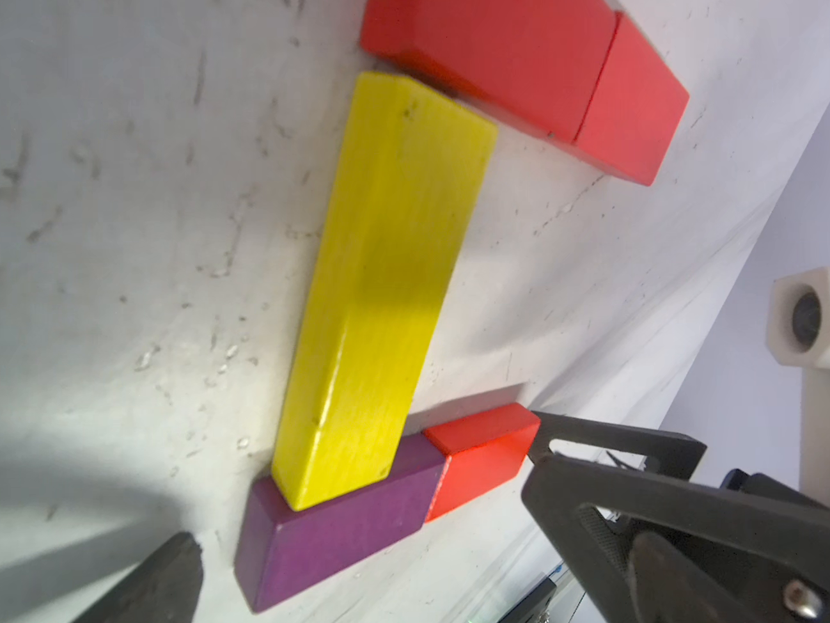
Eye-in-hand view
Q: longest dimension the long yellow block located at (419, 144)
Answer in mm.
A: 89
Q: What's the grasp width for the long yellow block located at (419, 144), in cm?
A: 3.0
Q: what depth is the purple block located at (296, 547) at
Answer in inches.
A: 4.2
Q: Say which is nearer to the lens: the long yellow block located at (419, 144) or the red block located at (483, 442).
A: long yellow block
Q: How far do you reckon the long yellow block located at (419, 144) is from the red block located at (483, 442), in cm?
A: 10.5
